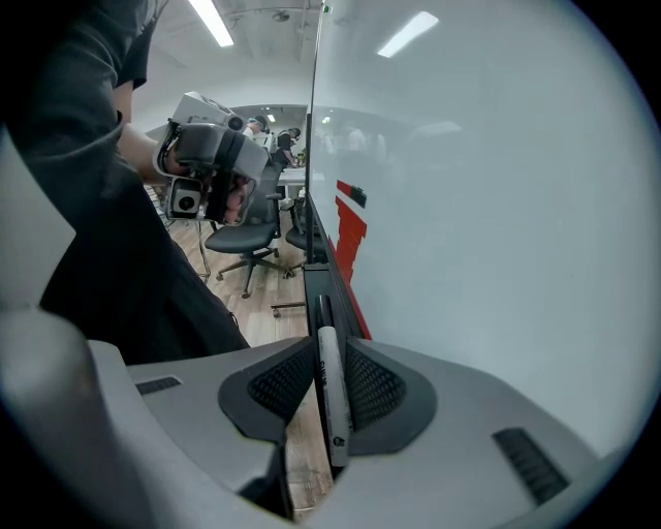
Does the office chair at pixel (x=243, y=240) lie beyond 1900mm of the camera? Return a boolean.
False
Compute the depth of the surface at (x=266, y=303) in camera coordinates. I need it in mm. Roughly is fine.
Approx. 1242mm
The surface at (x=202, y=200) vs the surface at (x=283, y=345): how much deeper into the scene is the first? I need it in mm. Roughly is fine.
Approx. 57mm
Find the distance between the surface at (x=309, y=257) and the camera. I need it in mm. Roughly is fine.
Approx. 1067mm
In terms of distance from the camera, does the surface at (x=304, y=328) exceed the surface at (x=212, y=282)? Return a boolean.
False
